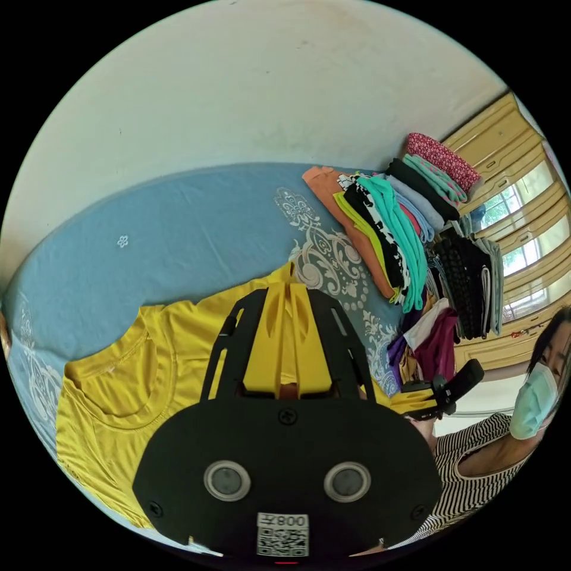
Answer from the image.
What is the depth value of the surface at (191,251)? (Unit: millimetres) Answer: It's about 268 mm away.
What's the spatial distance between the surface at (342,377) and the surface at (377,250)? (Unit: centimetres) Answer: 42.1 cm or so.
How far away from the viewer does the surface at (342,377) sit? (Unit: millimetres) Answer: 64 mm or so.
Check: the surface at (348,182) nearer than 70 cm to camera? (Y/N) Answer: Y
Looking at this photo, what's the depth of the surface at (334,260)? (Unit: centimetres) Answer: 40.6 cm, roughly.
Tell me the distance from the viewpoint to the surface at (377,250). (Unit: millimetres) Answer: The surface at (377,250) sits about 397 mm away.
